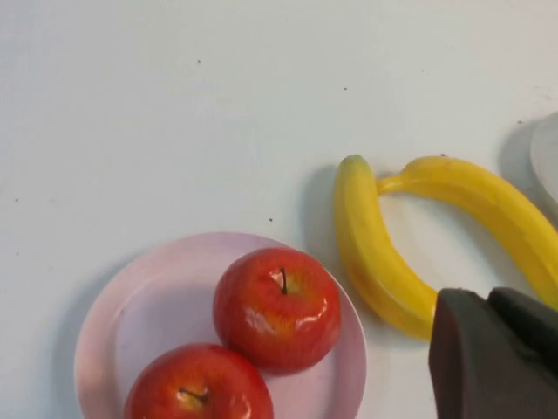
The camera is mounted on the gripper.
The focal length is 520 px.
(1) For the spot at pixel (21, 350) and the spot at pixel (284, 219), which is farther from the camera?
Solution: the spot at pixel (284, 219)
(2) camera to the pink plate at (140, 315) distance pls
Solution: 37cm
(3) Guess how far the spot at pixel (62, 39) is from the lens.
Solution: 55cm
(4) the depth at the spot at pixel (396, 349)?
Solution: 37cm
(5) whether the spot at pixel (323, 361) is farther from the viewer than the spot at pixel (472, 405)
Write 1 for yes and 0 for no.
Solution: 1
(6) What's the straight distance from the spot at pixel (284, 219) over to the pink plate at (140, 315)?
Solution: 14cm
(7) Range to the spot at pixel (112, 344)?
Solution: 35cm
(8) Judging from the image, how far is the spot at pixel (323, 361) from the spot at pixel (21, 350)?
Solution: 20cm
